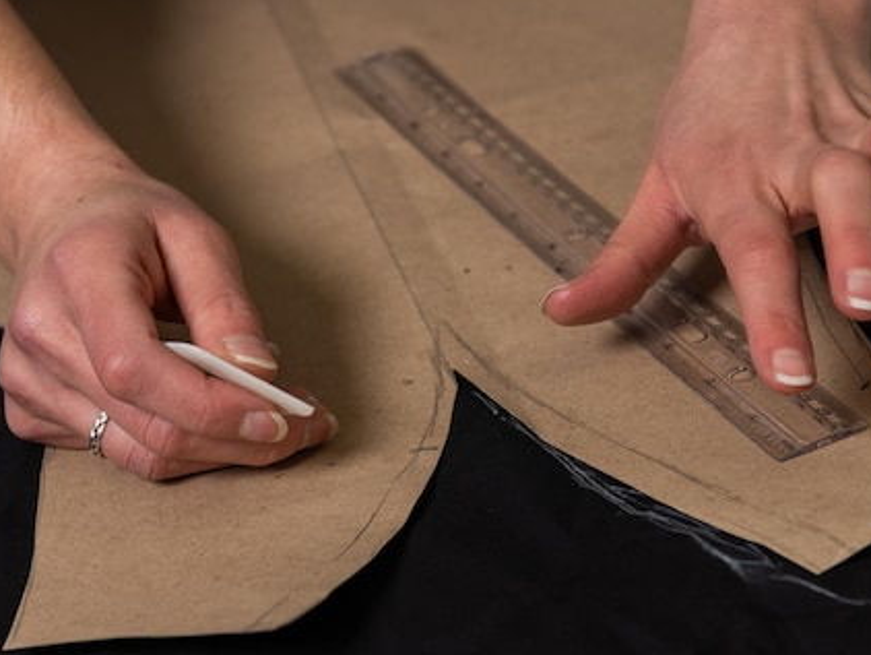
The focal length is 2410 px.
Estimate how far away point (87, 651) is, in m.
0.641
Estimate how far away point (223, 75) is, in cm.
85.0
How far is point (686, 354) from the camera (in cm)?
70.5
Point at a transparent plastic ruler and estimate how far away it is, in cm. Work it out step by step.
Location: (578, 244)
Edges: (364, 58), (826, 443)
Size in pixels = sqrt((826 - 364)^2 + (443 - 58)^2) = 601 px
Real size ≈ 19.1 cm
Depth = focal length * real size / size in pixels = 2410 * 19.1 / 601 = 76.6 cm
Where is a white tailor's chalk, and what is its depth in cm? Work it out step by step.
Location: (240, 379)
Edges: (166, 341), (312, 412)
Size in pixels = sqrt((312 - 166)^2 + (412 - 341)^2) = 162 px
Real size ≈ 4.4 cm
Depth = focal length * real size / size in pixels = 2410 * 4.4 / 162 = 65.5 cm
